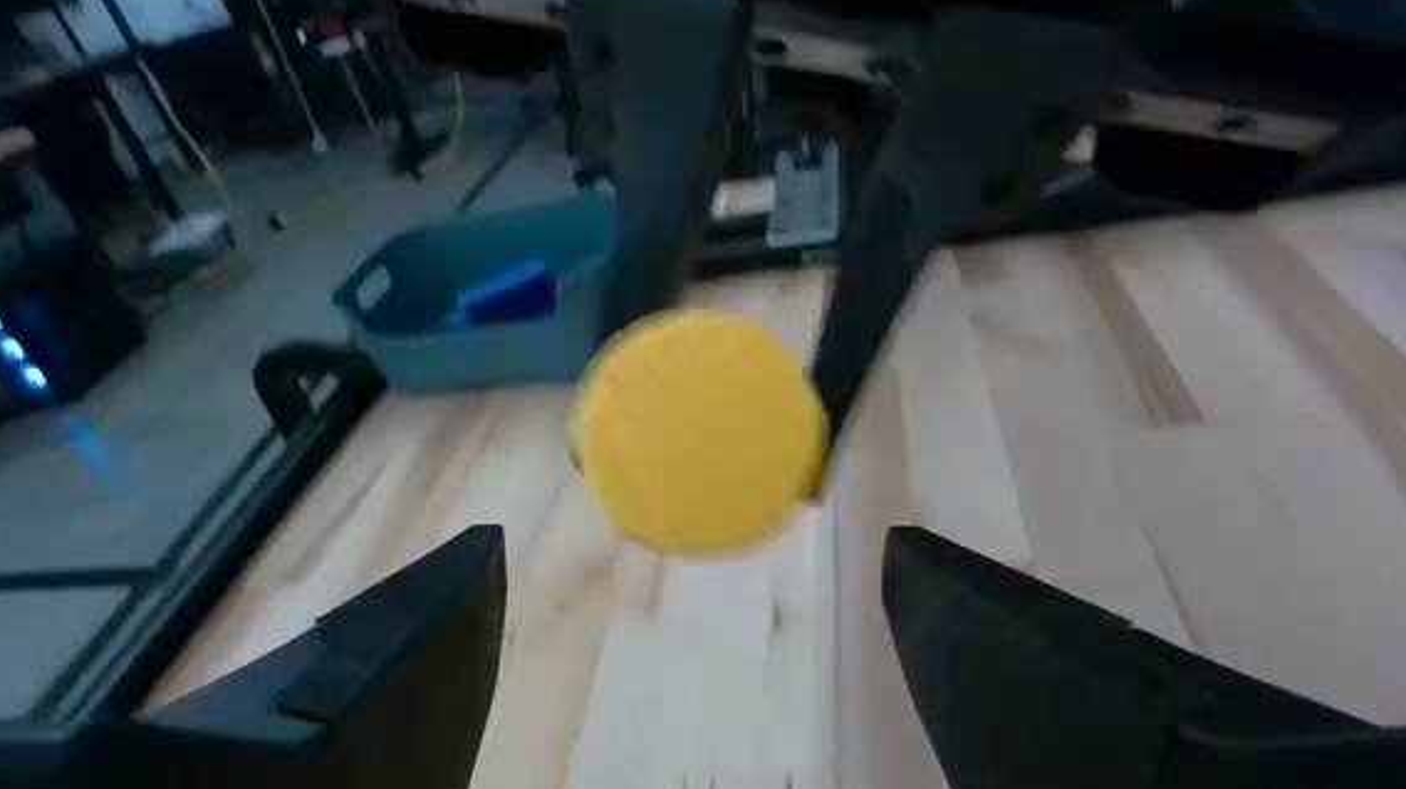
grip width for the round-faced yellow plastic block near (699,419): 2.9 cm
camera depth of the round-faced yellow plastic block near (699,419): 9.5 cm
